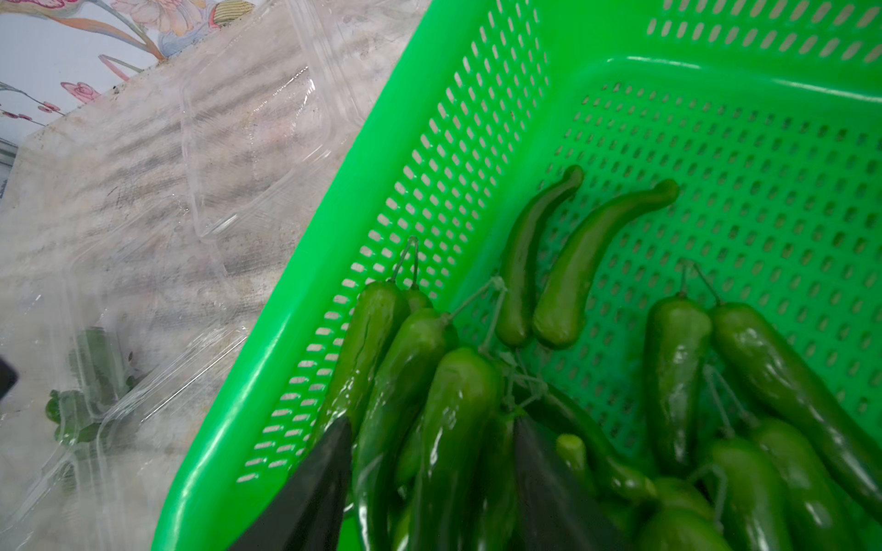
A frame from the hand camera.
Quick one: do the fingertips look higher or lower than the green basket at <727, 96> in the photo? In the photo, the fingertips appear lower than the green basket at <727, 96>.
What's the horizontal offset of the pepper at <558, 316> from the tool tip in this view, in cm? 5.3cm to the right to line up with the pepper at <558, 316>.
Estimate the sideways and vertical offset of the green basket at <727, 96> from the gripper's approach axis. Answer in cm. The in-plane displacement from the gripper axis to the green basket at <727, 96> amounts to 15.6cm to the right and 8.9cm up.
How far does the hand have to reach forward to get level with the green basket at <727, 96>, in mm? Roughly 121mm ahead of the tips.
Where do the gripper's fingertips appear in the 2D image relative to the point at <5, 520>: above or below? The gripper's fingertips appear above the point at <5, 520> in the 2D image.
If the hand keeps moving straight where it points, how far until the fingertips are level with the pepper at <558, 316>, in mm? Around 45mm forward.
